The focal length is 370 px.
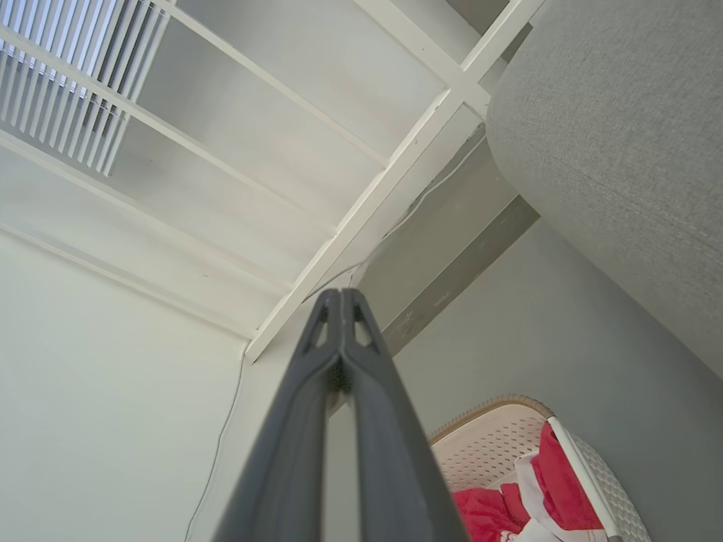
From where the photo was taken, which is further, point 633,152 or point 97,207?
point 97,207

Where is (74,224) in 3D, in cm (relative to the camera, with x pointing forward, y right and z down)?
(83.4, -70.1, -11.4)

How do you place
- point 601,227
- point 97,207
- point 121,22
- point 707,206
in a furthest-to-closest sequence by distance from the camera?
point 97,207
point 121,22
point 601,227
point 707,206

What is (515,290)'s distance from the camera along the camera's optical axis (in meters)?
0.687

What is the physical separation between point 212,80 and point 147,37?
222mm

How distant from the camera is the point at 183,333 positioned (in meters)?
0.945

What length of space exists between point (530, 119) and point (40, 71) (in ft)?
3.050

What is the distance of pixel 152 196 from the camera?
3.068 feet

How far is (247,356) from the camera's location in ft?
3.332

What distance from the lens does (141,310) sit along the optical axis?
899 mm

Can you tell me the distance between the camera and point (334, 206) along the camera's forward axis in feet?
3.560

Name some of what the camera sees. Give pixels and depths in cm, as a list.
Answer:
- basket (494, 445): 47.4 cm

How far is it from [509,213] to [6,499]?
121.2 centimetres

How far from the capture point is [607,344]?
51.5 cm

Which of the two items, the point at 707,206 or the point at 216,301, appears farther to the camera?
the point at 216,301

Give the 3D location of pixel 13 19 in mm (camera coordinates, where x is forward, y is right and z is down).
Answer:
(602, -649, -473)

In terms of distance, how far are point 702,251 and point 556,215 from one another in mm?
161

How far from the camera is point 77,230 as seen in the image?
83.7 centimetres
